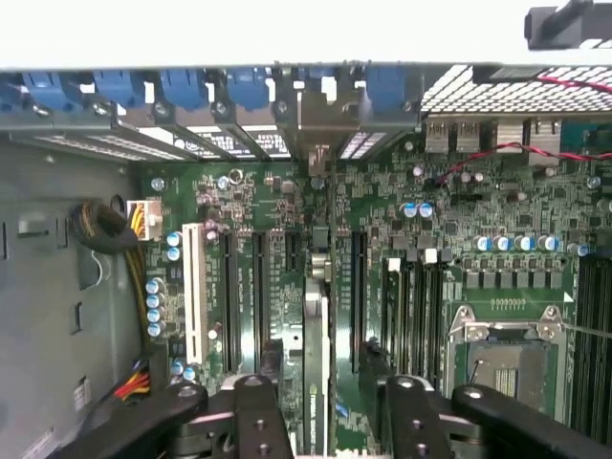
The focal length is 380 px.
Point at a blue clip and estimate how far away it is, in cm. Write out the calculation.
Location: (250, 91)
Edges: (229, 90), (267, 86)
Size in the image = sqrt((267 - 229)^2 + (90 - 86)^2) = 38 px
Real size ≈ 1.2 cm
Distance from the camera = focal length * real size / size in the image = 380 * 1.2 / 38 = 12.0 cm
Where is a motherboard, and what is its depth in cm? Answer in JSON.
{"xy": [459, 240], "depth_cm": 23.5}
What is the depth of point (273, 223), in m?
0.237
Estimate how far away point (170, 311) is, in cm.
24.0
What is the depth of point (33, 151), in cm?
15.4
